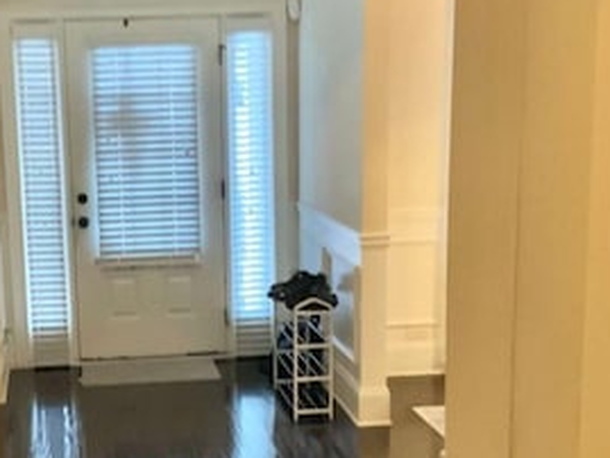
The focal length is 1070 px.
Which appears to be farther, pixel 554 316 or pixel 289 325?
pixel 289 325

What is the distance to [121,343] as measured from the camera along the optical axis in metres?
6.35

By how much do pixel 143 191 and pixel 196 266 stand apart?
55 cm

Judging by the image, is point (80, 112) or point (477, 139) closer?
point (477, 139)

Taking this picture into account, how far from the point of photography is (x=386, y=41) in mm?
4970

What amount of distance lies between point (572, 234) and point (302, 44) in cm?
455

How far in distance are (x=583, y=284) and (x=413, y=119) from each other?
434 cm

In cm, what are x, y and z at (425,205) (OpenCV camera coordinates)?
(66, -13, 617)

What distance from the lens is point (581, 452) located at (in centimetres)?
186

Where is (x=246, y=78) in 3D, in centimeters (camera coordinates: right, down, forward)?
(-35, -87, 628)

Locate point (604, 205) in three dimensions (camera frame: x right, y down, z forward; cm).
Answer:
(48, -4, 183)

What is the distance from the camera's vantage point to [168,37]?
6148mm

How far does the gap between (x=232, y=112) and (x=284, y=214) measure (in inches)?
26.7

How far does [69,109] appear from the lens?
6084mm

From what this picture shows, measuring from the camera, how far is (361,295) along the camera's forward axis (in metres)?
5.09

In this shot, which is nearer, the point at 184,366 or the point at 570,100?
the point at 570,100

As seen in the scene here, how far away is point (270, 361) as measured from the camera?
633 cm

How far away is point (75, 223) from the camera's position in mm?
6172

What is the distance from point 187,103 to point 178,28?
423mm

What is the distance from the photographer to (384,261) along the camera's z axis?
5.08 metres

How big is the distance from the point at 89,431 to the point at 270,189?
6.48ft
